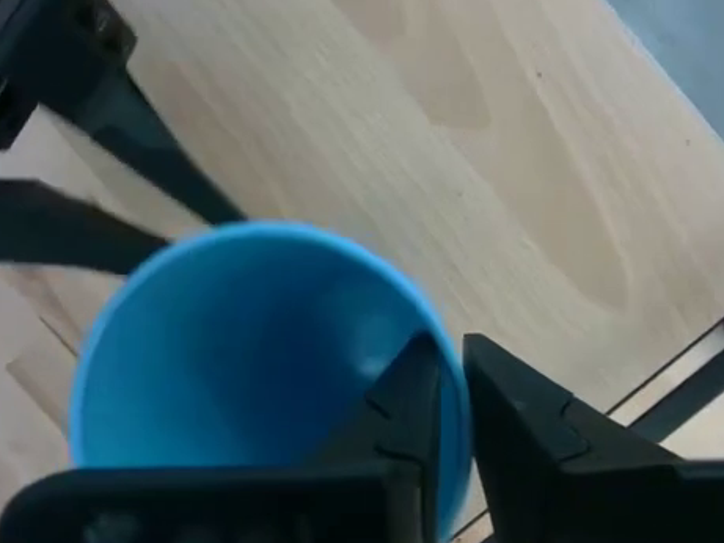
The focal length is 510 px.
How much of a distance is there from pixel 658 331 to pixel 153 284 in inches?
6.87

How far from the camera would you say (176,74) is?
0.687 ft

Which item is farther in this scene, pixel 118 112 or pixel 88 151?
pixel 88 151

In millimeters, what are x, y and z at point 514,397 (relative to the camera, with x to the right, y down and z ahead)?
(23, 19, 75)

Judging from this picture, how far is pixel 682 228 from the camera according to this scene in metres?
0.179

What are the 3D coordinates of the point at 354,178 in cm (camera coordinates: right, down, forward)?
(-0.2, -3.7, 20.3)

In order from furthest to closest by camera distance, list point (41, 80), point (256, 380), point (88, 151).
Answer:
point (88, 151), point (256, 380), point (41, 80)

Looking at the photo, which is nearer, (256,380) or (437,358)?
(437,358)

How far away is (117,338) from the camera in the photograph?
98mm

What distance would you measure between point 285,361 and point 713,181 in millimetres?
166

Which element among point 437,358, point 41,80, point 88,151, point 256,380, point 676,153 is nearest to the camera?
point 437,358

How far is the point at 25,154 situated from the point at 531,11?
14.02 inches

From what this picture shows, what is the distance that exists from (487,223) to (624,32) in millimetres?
86

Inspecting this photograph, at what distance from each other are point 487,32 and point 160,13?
12.9cm

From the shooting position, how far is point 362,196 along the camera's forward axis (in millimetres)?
203

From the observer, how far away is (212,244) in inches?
3.87

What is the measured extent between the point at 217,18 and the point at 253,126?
45 mm

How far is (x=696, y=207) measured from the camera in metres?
0.178

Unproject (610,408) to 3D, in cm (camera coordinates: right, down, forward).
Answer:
(9.7, 5.4, 18.9)

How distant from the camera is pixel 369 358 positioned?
15.1 centimetres

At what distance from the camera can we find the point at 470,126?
0.194 meters

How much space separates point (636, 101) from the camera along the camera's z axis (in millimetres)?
179

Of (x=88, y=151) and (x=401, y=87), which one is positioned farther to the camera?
(x=88, y=151)
